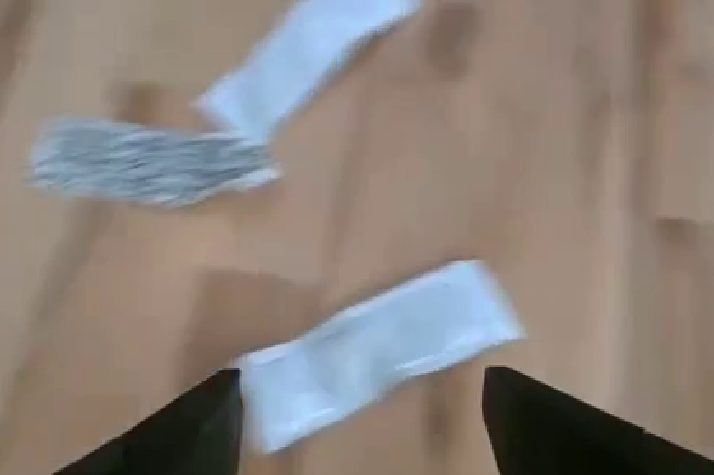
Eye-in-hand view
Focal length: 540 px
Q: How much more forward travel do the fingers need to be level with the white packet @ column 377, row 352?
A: 5 centimetres
